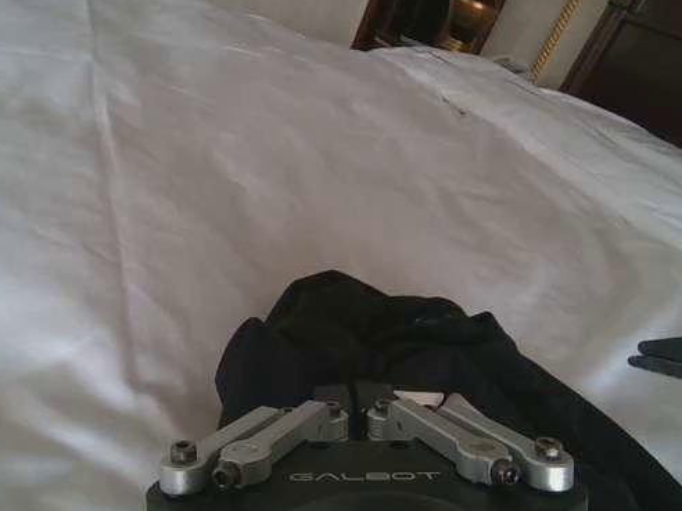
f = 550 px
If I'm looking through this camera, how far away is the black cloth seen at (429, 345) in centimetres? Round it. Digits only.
27

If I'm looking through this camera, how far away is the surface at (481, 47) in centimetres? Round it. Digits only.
263

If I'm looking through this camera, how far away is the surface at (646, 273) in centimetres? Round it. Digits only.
71

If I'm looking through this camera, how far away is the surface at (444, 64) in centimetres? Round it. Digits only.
153

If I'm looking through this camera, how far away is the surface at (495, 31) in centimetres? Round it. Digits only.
258

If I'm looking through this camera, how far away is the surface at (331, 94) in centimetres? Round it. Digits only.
84

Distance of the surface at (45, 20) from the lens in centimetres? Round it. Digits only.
61

